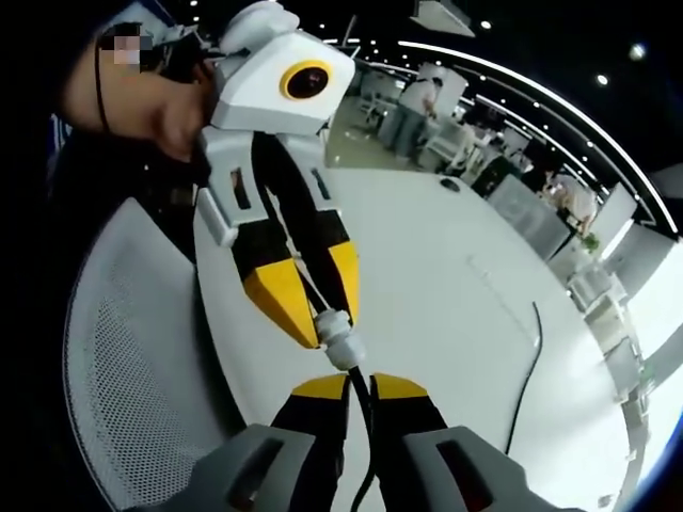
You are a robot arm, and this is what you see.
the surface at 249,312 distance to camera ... 29.0 cm
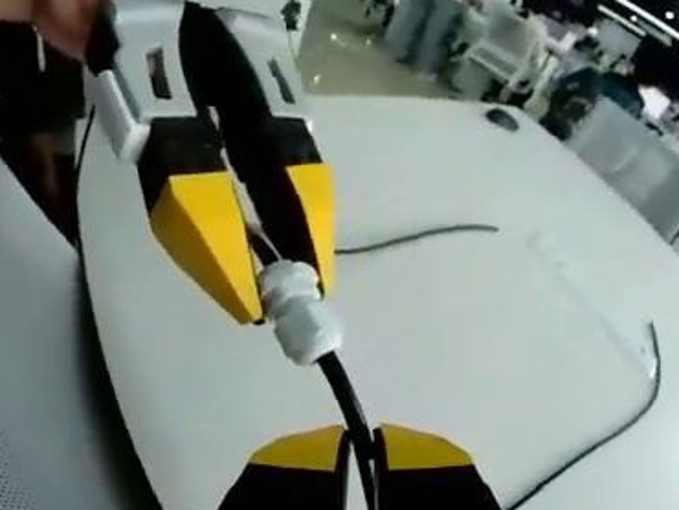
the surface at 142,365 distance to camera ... 27.7 cm
